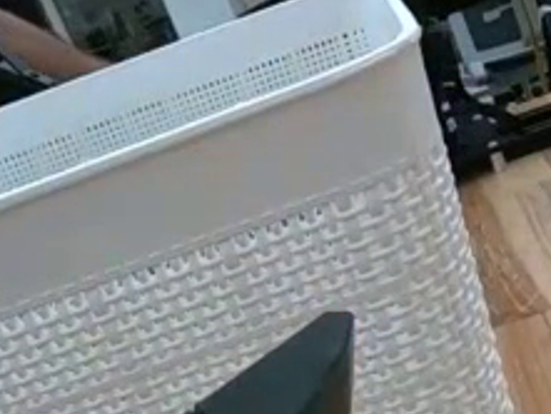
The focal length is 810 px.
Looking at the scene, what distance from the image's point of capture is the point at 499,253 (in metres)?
0.571

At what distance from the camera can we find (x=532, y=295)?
49.4cm

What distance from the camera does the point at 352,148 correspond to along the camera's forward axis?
0.541 feet

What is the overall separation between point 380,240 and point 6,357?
3.24 inches

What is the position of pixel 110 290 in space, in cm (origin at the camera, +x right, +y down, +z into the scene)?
(-3.3, 1.7, 17.6)

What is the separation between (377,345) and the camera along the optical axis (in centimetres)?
18.1

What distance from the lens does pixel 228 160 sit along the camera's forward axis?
16.6 cm

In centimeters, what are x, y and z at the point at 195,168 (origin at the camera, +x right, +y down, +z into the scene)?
(-1.5, -0.8, 16.7)

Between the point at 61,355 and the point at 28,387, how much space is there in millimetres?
11

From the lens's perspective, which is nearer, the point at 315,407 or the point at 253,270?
the point at 315,407

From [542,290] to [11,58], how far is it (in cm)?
52.8

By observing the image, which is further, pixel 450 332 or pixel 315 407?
pixel 450 332

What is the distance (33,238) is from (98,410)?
0.042 m

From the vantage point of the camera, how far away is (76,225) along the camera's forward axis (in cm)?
17.2

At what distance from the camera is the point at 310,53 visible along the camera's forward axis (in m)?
0.428

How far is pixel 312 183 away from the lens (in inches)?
6.60

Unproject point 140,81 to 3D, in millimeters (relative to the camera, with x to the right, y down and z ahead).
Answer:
(-69, -66, 444)

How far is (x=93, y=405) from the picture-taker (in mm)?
186

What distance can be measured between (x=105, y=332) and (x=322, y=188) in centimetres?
5.5

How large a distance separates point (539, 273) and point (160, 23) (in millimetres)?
4944
